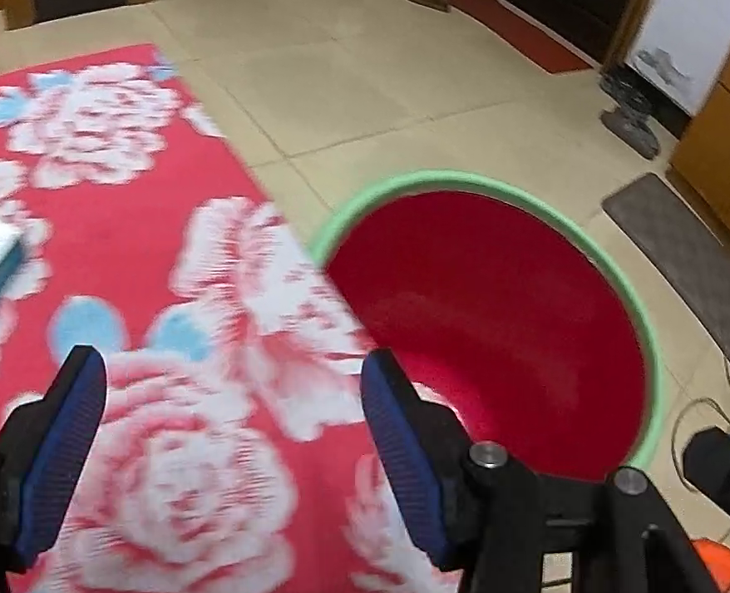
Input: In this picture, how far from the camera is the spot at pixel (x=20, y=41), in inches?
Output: 46.5 inches or so.
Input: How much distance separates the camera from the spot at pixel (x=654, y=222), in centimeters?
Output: Roughly 141.2 centimeters from the viewpoint.
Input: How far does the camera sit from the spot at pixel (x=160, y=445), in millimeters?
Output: That's 178 millimeters.
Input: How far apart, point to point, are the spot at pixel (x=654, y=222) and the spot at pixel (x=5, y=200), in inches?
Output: Estimated: 64.6 inches.
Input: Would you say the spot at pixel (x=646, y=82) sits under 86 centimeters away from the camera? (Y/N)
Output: N.
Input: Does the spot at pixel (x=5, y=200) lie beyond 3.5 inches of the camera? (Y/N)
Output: Y.
